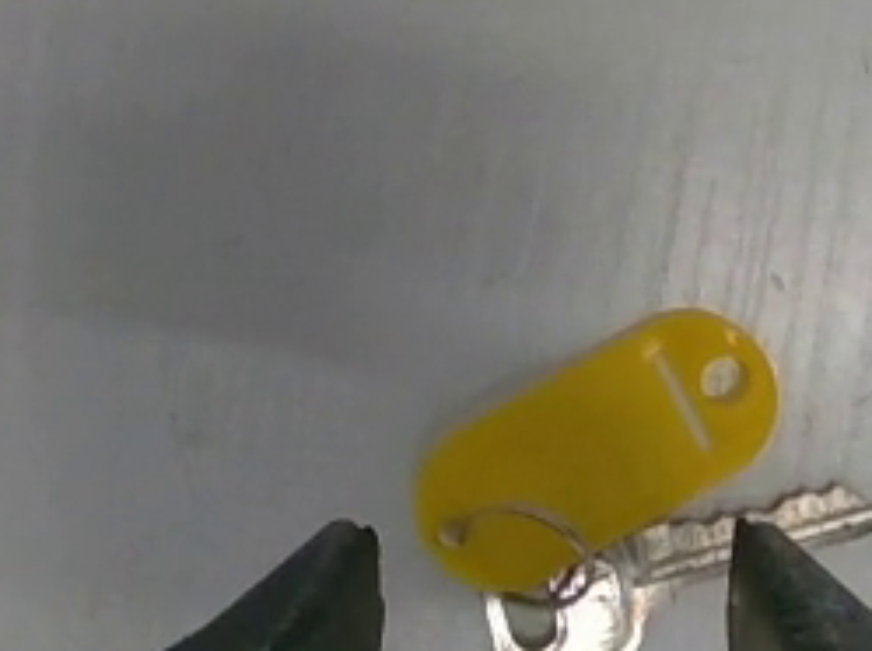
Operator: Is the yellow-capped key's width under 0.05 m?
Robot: Yep
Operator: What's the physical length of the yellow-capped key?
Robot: 0.048 m
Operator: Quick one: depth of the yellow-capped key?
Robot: 0.172 m
